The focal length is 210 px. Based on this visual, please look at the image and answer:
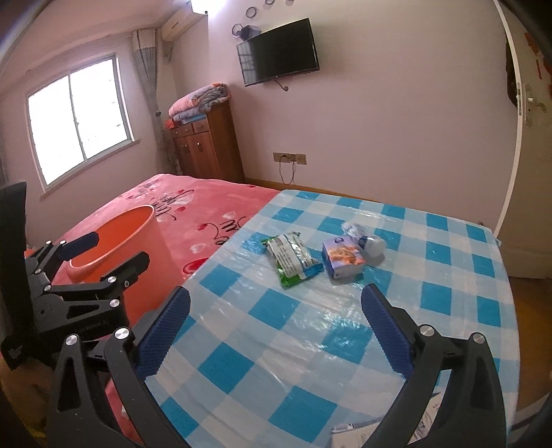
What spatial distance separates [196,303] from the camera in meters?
0.31

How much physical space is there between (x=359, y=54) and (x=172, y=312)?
154.0cm

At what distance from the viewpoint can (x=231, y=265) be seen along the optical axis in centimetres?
37.6

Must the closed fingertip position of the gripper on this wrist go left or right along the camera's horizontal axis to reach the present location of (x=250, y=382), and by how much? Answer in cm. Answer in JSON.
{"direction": "left", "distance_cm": 3.5}

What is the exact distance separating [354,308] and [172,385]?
10.76 inches

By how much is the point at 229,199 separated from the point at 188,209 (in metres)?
0.19

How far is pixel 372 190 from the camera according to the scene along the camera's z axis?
1.47 metres

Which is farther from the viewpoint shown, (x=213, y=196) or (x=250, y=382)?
(x=213, y=196)

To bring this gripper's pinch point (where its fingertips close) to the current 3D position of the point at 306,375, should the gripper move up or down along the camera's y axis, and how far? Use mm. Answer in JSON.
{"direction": "down", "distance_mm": 136}

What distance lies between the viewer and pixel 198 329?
27.2cm

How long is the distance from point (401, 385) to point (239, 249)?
35.9 cm

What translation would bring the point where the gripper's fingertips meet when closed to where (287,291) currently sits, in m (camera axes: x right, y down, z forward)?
(0.012, 0.059, 0.188)

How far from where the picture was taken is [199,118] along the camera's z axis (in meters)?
1.79

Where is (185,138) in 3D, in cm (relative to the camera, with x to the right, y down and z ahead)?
(-107.5, -103.7, 212.4)

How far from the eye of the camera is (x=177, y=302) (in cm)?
9.6

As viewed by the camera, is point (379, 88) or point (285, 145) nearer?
point (379, 88)

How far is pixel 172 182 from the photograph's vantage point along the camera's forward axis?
4.224ft

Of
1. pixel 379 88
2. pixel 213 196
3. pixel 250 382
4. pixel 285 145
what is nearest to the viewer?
pixel 250 382

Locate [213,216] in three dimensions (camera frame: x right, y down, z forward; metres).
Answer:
(-0.244, -0.046, 0.777)

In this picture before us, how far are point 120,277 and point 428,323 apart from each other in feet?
1.16

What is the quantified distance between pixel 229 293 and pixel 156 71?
3029 millimetres

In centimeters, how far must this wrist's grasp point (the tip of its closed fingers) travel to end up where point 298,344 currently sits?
15.9

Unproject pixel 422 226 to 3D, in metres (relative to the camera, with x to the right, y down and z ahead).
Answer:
(0.314, -0.005, 0.389)

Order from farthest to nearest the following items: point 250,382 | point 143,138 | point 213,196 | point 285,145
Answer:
point 143,138, point 285,145, point 213,196, point 250,382

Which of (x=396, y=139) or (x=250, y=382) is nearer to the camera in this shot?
(x=250, y=382)

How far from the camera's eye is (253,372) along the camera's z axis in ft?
0.70

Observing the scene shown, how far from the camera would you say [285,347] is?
240 millimetres
